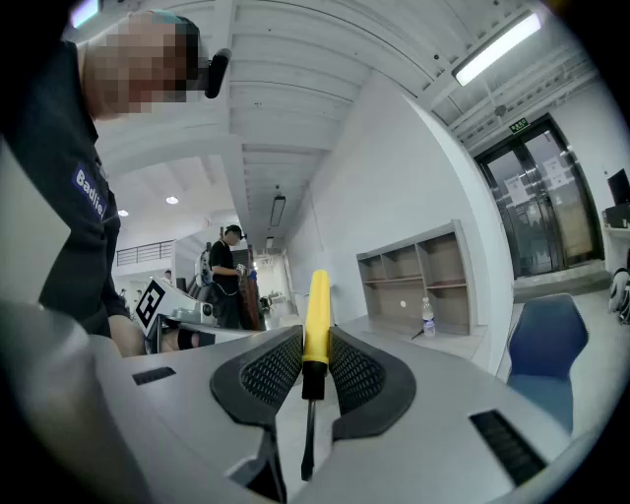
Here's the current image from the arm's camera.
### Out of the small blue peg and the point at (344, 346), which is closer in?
Can't see any small blue peg.

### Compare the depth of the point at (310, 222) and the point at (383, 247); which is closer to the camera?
The point at (383, 247).

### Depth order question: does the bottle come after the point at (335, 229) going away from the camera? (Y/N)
N.

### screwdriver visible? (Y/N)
Y.

